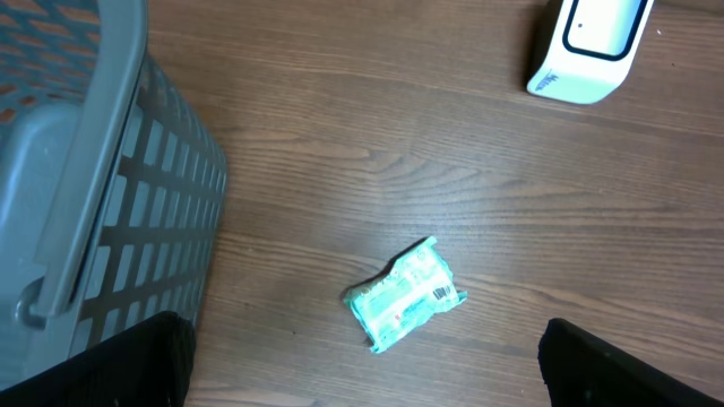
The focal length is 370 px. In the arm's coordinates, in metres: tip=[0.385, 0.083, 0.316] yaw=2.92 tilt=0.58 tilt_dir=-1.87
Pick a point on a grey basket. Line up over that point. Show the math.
Grey basket: pixel (92, 192)
Spot straight below the gripper: (349, 268)
Error right in the picture ~ -0.098 m
Error up in the picture ~ 0.041 m
Picture right, in the arm's axes = (cos(yaw), sin(yaw)) = (cos(2.92), sin(2.92)) = (-0.976, 0.220)
Picture up, in the arm's axes = (-sin(yaw), cos(yaw)) = (-0.220, -0.976)
Move = error right * picture right + error up * picture up = -0.098 * (-0.976, 0.220) + 0.041 * (-0.220, -0.976) = (0.087, -0.062) m
New position = tip + move = (0.385, 0.083) + (0.087, -0.062) = (0.472, 0.021) m
Length of the move = sqrt(0.087**2 + (-0.062)**2) = 0.107 m
Lined up to begin with (within 0.02 m)? 0.107 >= 0.02, so no
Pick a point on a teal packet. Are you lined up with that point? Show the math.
Teal packet: pixel (393, 303)
Spot straight below the gripper: (349, 268)
Error right in the picture ~ 0.046 m
Error up in the picture ~ -0.035 m
Picture right, in the arm's axes = (cos(yaw), sin(yaw)) = (cos(2.92), sin(2.92)) = (-0.976, 0.220)
Picture up, in the arm's axes = (-sin(yaw), cos(yaw)) = (-0.220, -0.976)
Move = error right * picture right + error up * picture up = 0.046 * (-0.976, 0.220) + (-0.035) * (-0.220, -0.976) = (-0.037, 0.044) m
New position = tip + move = (0.385, 0.083) + (-0.037, 0.044) = (0.348, 0.127) m
Length of the move = sqrt((-0.037)**2 + 0.044**2) = 0.057 m
Lined up (within 0.02 m)? 0.057 >= 0.02, so no
